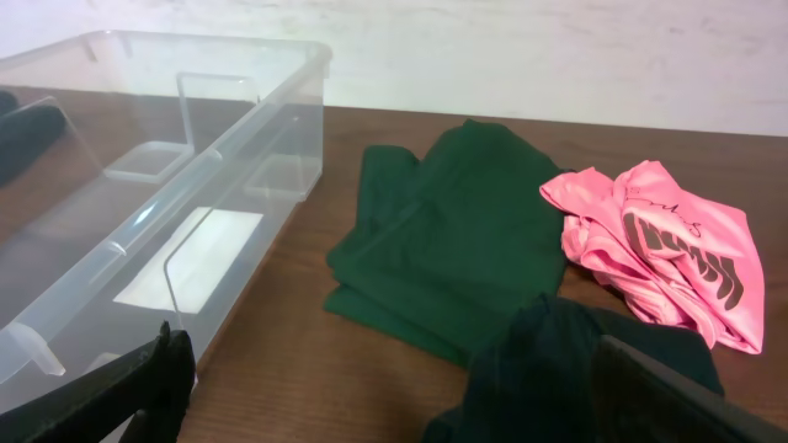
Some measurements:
Prompt: Teleop check — nudging the hand 300 mm forward, would it still be short of the dark garment at column 447, row 259? Format: JSON
Response: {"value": false}

Prompt: Which way should I jog the tool to line it up with the dark garment at column 447, row 259, left or right? Format: JSON
Response: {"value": "right"}

